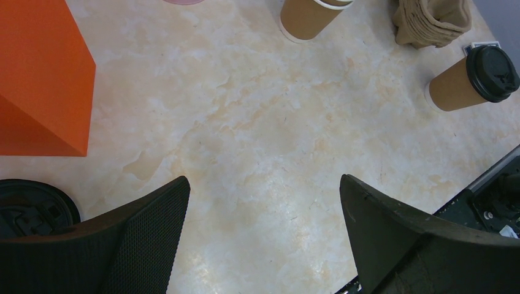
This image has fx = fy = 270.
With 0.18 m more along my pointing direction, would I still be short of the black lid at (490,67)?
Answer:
Yes
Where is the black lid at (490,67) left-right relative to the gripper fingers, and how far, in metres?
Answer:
Right 0.332 m
